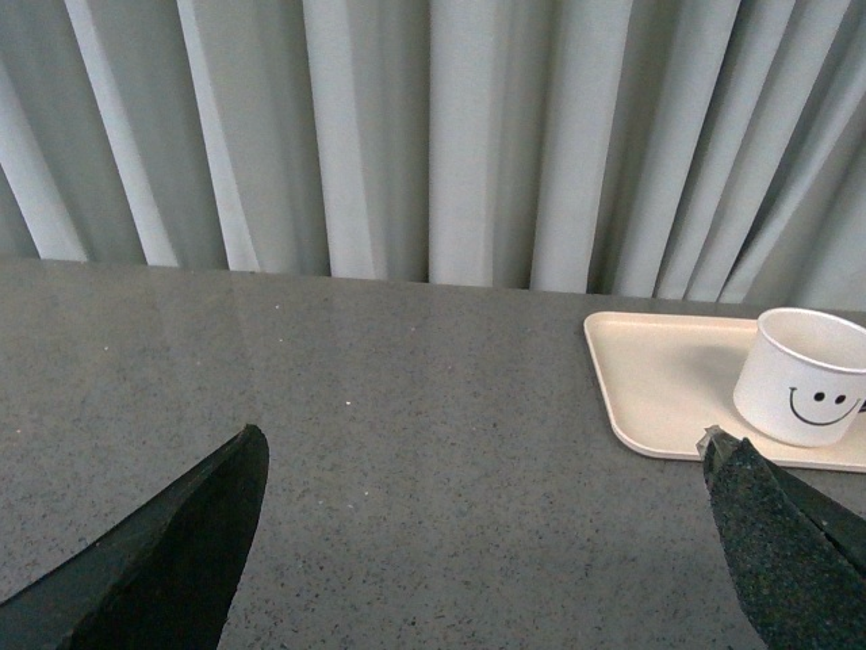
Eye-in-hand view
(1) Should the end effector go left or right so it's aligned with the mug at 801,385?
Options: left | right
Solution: right
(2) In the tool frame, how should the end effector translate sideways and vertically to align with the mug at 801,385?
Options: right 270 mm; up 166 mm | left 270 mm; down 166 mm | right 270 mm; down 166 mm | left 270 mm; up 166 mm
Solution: right 270 mm; down 166 mm
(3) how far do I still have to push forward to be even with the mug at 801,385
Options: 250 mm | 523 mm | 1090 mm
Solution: 250 mm
